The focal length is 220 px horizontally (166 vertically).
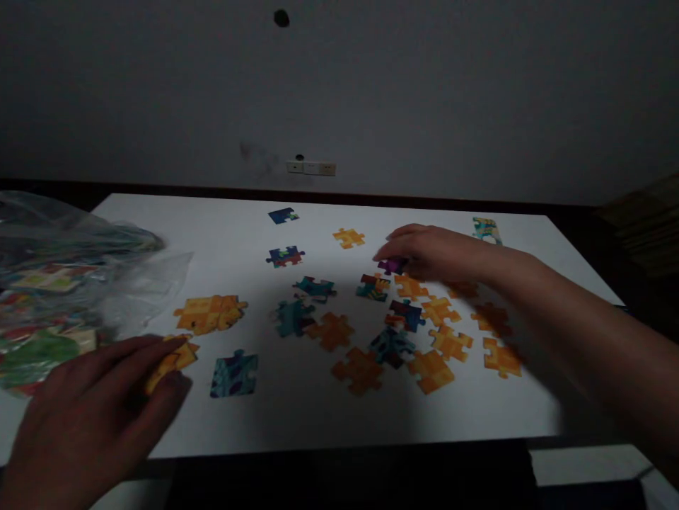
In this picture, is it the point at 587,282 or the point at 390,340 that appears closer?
the point at 390,340

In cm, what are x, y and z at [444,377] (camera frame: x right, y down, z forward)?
(12.8, 19.4, 26.1)

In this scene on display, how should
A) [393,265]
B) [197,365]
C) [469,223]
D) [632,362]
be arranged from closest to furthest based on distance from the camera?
[632,362]
[197,365]
[393,265]
[469,223]

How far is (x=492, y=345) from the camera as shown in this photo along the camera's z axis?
0.287m

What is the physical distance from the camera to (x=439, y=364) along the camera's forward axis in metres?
0.269

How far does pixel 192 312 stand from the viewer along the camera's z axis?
0.926 ft

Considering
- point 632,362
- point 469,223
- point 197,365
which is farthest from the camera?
point 469,223

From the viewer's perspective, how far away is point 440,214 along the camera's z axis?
0.457 m

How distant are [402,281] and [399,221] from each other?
0.168m

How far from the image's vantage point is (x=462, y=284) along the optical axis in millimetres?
339

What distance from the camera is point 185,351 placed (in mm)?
266

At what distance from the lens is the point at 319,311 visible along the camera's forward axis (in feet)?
0.997

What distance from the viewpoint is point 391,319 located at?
301 millimetres

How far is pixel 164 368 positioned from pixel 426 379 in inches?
11.66

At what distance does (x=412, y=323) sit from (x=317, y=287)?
0.490 feet

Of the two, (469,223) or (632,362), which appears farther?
(469,223)

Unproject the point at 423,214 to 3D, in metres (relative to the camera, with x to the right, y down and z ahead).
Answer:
(0.179, -0.113, 0.450)

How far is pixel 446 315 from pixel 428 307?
28 millimetres

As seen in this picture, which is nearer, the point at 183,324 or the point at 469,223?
the point at 183,324

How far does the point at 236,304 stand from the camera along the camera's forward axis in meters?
0.298

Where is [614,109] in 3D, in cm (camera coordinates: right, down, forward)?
(145.9, -101.6, 105.5)

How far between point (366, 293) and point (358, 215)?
0.207 m

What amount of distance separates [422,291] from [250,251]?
0.283 m
